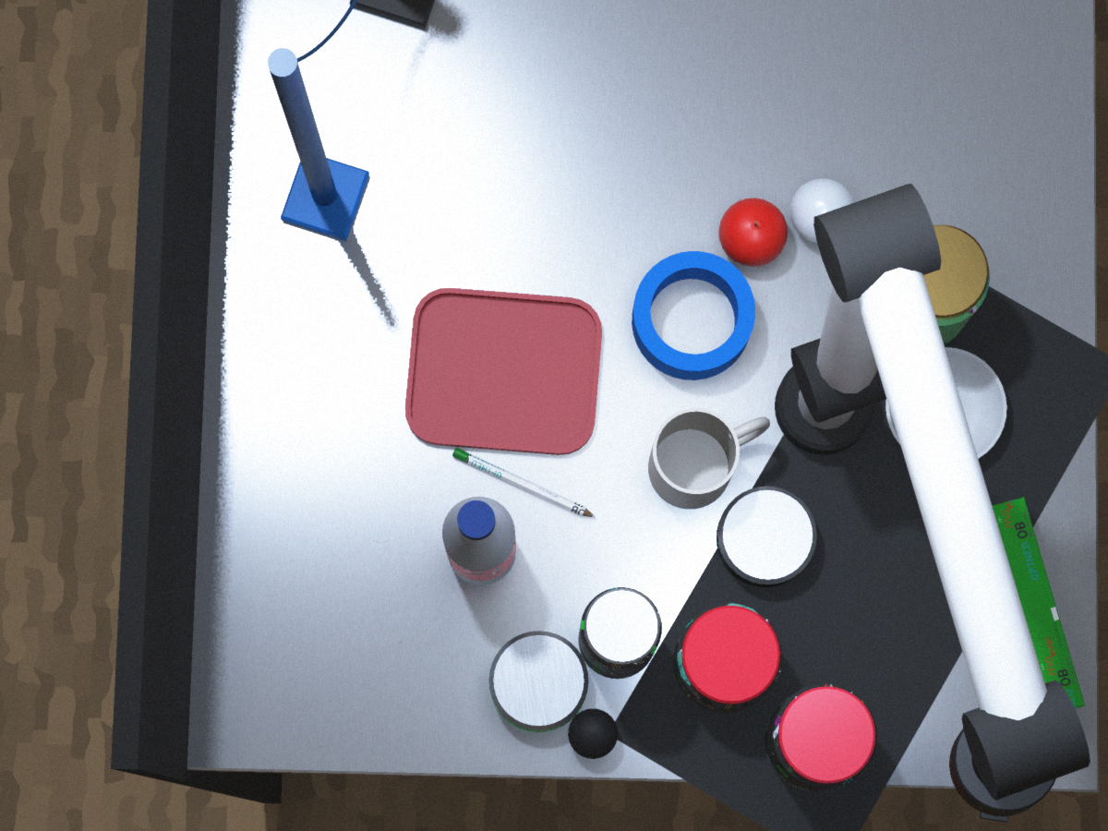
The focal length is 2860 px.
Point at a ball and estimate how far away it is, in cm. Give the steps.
Position in the image: (593, 733)
Opposite edges: (592, 708), (592, 758)
Size in the image = 758 - 708 = 50 px
Actual size ≈ 4.2 cm
Distance = focal length · actual size / size in the image = 2860 · 4.2 / 50 = 240.2 cm
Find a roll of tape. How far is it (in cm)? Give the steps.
Position in the image: (702, 271)
Opposite edges: (672, 375), (713, 254)
Size in the image = √((713 - 672)² + (375 - 254)²) = 128 px
Actual size ≈ 11.2 cm
Distance = focal length · actual size / size in the image = 2860 · 11.2 / 128 = 250.2 cm
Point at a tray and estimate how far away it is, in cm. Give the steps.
Position in the image: (503, 371)
Opposite edges: (409, 363), (597, 378)
Size in the image = √((597 - 409)² + (378 - 363)²) = 189 px
Actual size ≈ 16.6 cm
Distance = focal length · actual size / size in the image = 2860 · 16.6 / 189 = 251.2 cm
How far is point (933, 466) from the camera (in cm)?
199.0
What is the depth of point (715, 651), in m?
2.381
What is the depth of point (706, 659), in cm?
238.0
